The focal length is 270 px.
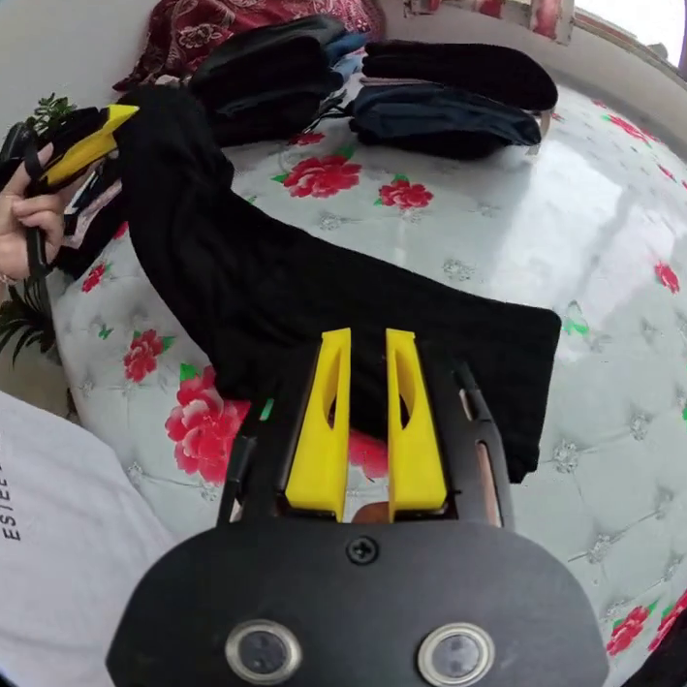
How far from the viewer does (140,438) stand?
286 millimetres

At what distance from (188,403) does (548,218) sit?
577 mm

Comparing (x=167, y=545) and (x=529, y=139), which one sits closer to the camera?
(x=167, y=545)

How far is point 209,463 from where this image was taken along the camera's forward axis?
0.863 feet

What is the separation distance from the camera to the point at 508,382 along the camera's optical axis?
0.24 m

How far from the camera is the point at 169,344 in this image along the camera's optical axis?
1.122ft

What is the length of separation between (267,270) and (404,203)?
0.739ft

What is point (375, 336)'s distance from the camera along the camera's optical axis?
28.6cm

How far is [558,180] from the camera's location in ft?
1.17

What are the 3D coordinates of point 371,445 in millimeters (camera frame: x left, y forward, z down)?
(-26, 246, 96)

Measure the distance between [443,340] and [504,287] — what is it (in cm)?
11.3

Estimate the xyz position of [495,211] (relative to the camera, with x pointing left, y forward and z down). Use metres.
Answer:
(-0.228, 0.343, -0.199)

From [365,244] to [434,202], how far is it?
0.14 m

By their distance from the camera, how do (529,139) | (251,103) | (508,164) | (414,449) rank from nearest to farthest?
1. (414,449)
2. (529,139)
3. (508,164)
4. (251,103)

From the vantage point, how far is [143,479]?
0.26 m

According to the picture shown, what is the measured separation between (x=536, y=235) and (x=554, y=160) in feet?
0.96

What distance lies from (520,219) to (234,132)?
0.67m

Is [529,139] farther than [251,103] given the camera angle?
No

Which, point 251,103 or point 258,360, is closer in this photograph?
point 258,360

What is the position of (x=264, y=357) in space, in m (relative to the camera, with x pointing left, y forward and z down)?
(0.089, 0.298, 0.015)

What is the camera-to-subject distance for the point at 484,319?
0.27 meters

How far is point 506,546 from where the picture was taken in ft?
0.13

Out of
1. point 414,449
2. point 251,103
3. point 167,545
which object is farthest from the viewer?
point 251,103
